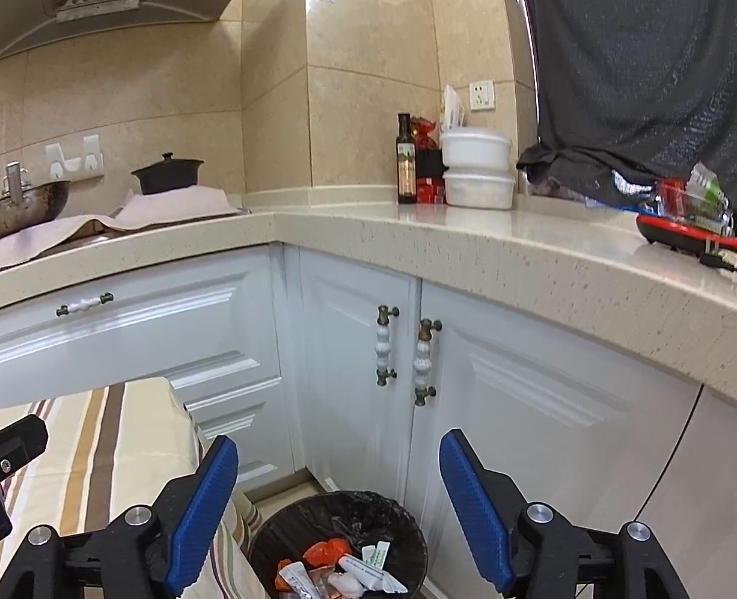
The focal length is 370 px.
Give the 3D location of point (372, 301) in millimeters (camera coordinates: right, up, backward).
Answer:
(6, -3, -541)

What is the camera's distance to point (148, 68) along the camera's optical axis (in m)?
0.89

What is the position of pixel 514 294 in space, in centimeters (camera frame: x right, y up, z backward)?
(13.0, 0.7, -31.3)

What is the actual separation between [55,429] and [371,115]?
95.4cm

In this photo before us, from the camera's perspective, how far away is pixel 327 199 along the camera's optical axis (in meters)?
0.86

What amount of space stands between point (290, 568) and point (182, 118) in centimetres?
128.2

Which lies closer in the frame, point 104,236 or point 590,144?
point 104,236

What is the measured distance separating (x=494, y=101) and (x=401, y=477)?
3.089ft

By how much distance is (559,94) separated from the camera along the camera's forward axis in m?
0.79

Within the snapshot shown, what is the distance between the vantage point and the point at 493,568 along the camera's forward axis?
64mm

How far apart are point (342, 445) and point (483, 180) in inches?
26.11

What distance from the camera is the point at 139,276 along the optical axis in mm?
588

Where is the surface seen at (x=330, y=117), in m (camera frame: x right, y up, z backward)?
(-0.083, 0.447, -0.822)

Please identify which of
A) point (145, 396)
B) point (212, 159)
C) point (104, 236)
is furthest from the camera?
point (212, 159)

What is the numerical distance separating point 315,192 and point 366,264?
38.5 centimetres

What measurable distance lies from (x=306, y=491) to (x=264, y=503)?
0.434 ft

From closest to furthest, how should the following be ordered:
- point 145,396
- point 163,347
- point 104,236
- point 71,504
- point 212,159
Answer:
point 71,504
point 145,396
point 104,236
point 163,347
point 212,159

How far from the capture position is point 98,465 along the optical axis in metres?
0.30

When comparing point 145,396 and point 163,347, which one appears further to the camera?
point 163,347

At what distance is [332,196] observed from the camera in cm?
86.7

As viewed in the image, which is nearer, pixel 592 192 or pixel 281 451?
pixel 592 192

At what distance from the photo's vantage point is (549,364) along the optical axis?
32.2 centimetres

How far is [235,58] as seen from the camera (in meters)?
1.06
